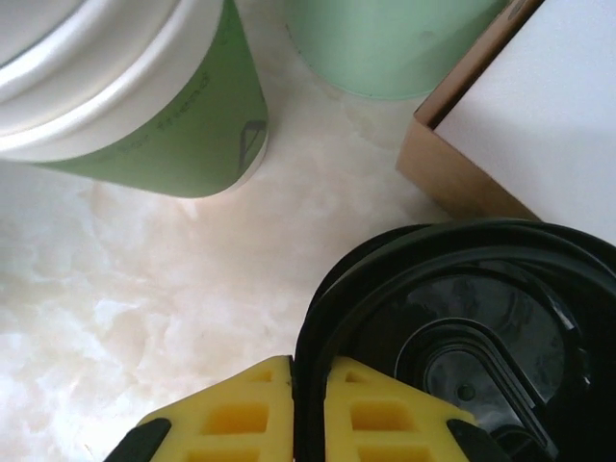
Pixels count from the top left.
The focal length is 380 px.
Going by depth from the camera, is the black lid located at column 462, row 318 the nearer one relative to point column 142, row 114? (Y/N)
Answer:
N.
